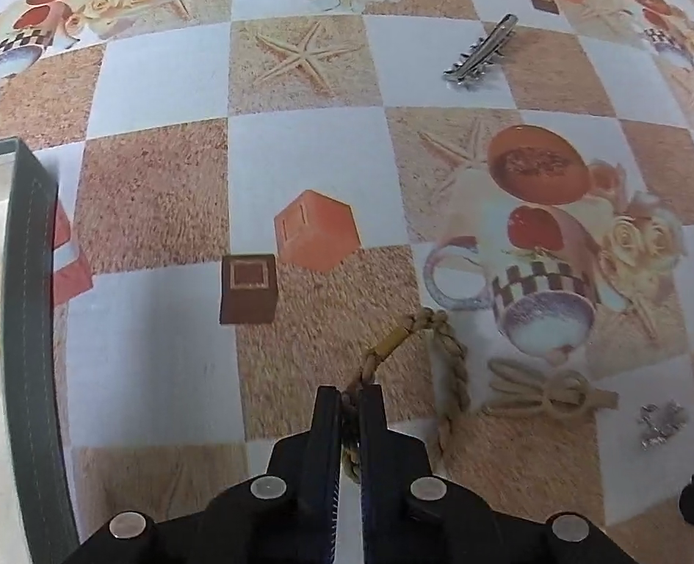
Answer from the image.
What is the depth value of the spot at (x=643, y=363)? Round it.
approximately 16cm
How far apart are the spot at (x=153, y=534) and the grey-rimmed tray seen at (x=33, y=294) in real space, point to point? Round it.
approximately 11cm
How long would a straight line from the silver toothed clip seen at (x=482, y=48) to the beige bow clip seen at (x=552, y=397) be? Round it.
approximately 16cm
